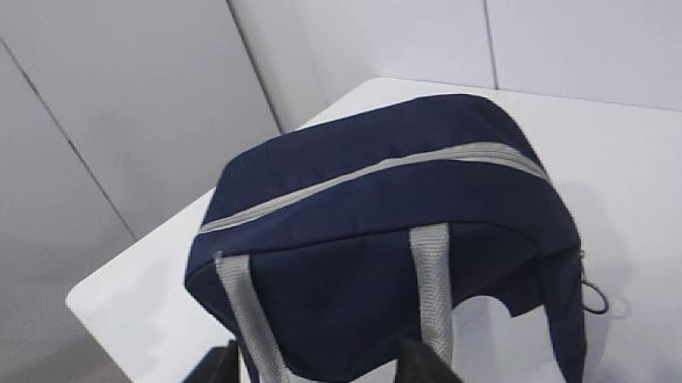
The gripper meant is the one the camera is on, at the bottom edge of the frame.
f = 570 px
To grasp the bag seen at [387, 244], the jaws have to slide right.
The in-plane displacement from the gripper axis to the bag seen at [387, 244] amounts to 42 mm right and 45 mm down.
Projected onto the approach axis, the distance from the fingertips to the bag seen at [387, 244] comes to 175 mm.
